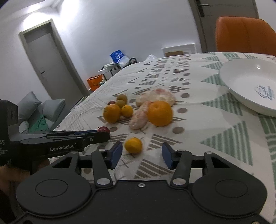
Prompt: Depth reading at the empty white plate @ <241, 83>? Round it.
Response: Approximately 0.21 m.

Prompt: What distance is the small orange @ <133, 145> from the camera at? Round it.
Response: I'd say 0.18 m.

Prompt: check: width of the small orange @ <133, 145> < 0.06 m? Answer yes or no.
Response: yes

